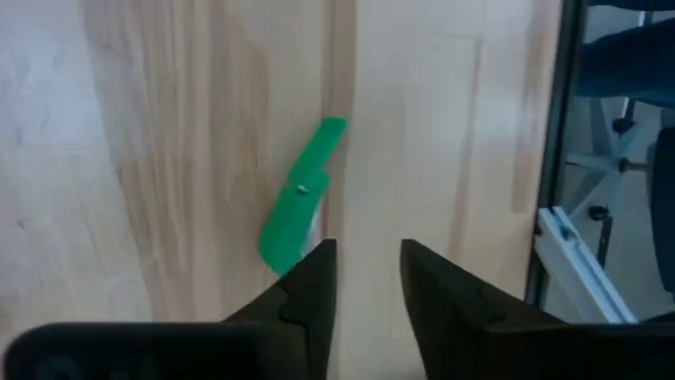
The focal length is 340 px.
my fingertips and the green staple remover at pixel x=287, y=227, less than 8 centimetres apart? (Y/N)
Y
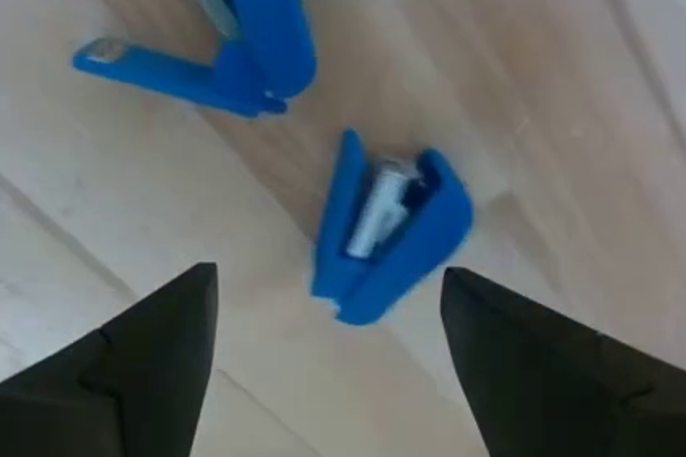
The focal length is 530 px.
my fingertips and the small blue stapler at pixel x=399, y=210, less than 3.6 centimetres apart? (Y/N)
Y
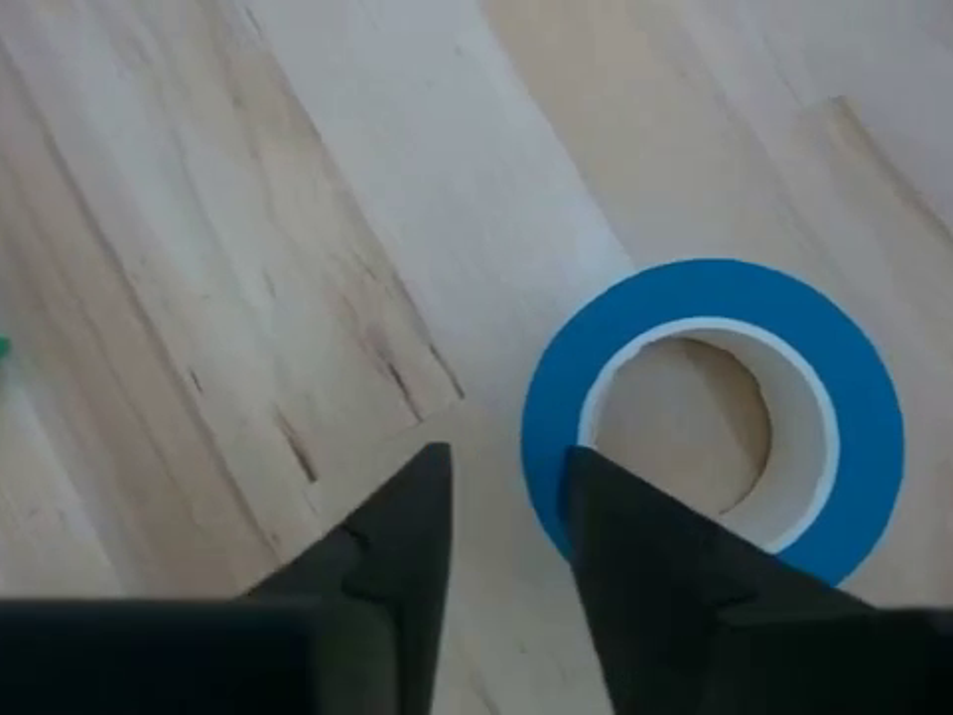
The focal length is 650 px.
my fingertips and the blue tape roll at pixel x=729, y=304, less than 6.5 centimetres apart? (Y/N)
Y
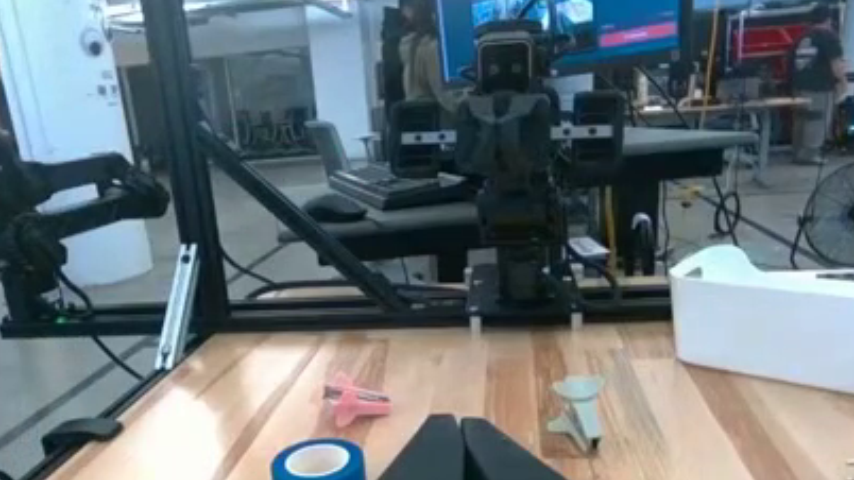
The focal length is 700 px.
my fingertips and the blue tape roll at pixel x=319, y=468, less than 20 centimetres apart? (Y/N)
N
